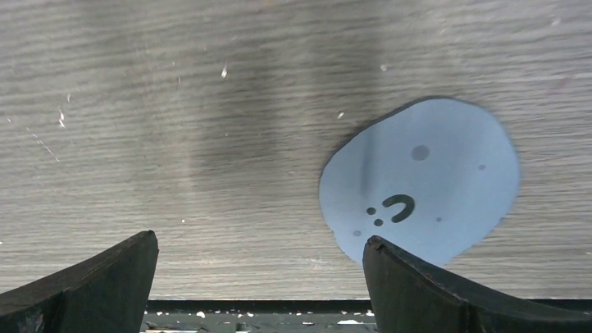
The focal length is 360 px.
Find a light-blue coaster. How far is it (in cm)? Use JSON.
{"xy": [423, 187], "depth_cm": 15.7}
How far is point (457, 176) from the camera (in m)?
0.152
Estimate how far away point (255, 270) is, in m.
0.194
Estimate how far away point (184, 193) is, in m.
0.173
